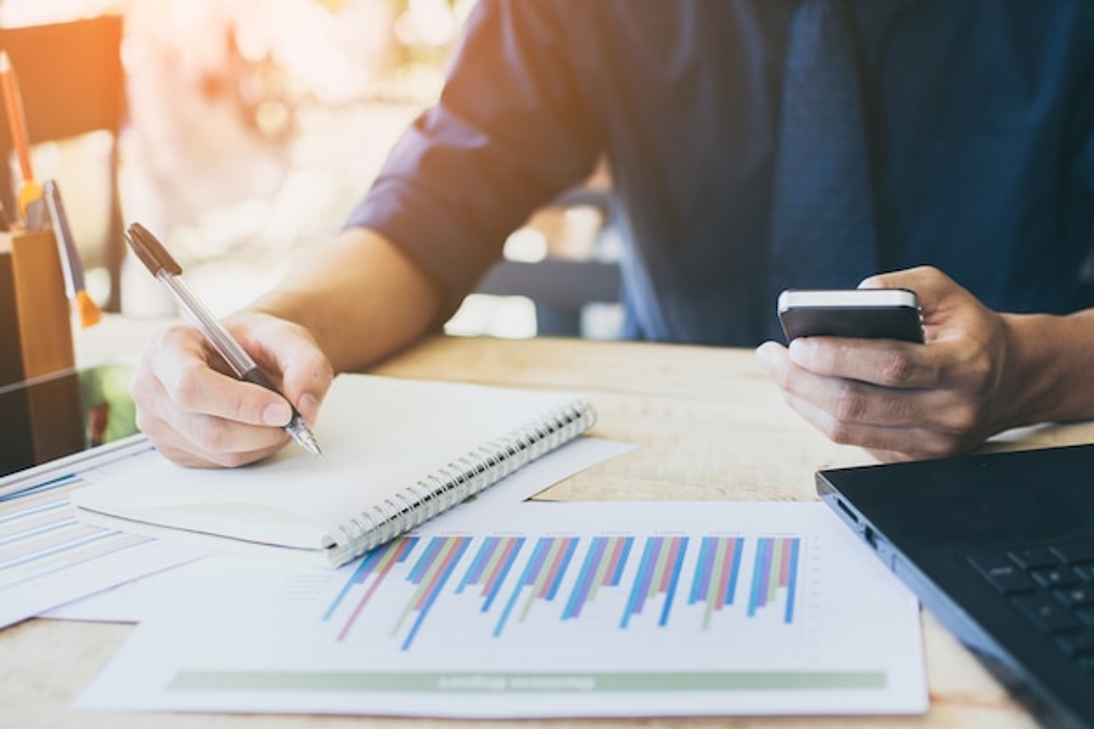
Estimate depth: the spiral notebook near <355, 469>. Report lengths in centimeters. 69.4 cm
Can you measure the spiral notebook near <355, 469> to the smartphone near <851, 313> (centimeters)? 20.8 cm
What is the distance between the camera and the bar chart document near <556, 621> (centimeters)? 59.3 cm
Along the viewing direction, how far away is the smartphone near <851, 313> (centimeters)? 66.3 cm
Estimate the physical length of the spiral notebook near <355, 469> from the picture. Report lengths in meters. 0.209 m
